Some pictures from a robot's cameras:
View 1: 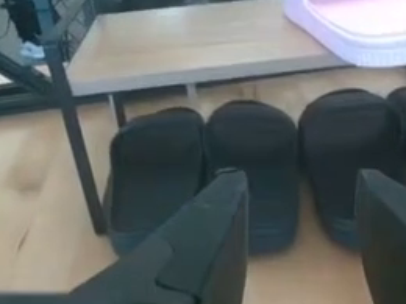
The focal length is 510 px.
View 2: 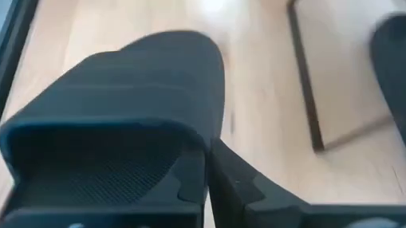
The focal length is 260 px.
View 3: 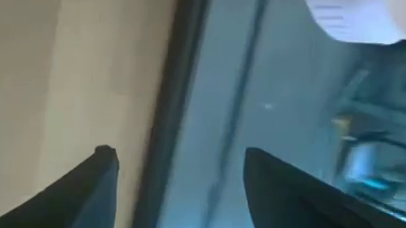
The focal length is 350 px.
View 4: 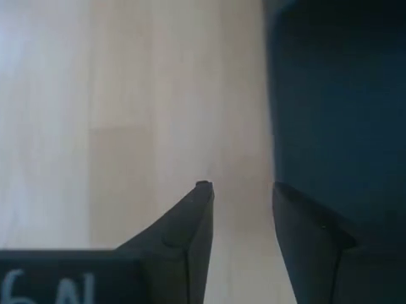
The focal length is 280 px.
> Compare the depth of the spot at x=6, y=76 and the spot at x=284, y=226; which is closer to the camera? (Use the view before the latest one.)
The spot at x=284, y=226 is in front.
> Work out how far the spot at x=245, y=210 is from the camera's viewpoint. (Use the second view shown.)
Somewhere near 6.6 cm.
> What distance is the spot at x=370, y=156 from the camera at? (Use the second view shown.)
That's 27.4 cm.
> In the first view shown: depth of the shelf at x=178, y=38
45.7 cm, roughly.
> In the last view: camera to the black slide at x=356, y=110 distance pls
Estimated at 15.7 cm.
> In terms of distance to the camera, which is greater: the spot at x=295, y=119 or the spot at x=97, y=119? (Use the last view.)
The spot at x=97, y=119 is deeper.
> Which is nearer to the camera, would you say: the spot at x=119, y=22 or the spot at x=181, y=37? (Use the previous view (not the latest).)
The spot at x=119, y=22 is closer.
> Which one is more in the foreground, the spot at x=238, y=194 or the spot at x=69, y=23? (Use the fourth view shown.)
The closer one is the spot at x=238, y=194.
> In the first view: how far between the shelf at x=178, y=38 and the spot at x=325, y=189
approx 18.7 cm
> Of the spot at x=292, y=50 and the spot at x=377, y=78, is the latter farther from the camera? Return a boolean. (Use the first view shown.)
True
